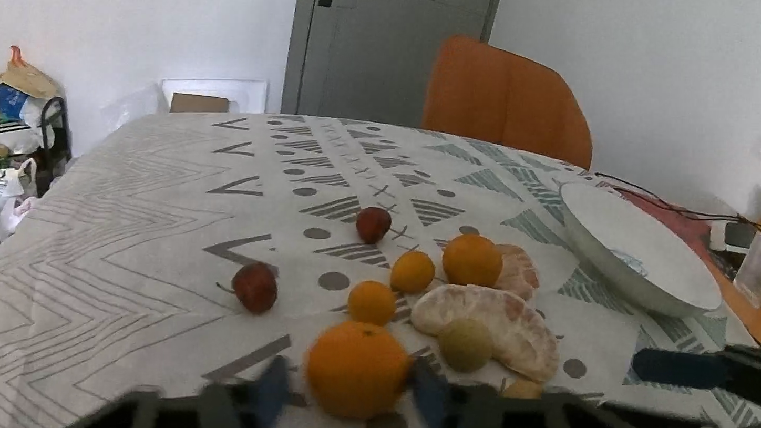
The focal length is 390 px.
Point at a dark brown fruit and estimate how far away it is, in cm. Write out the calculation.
Pixel: (374, 222)
Edge pixels: (360, 238), (384, 209)
Apparent size = sqrt((384 - 360)**2 + (238 - 209)**2) = 38 px
Actual size ~ 2.6 cm
Depth = focal length * actual size / apparent size = 390 * 2.6 / 38 = 26.7 cm
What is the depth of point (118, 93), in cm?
132.6
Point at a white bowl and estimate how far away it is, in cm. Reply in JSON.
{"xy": [651, 266], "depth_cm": 32.8}
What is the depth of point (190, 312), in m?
0.184
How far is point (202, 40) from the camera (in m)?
1.300
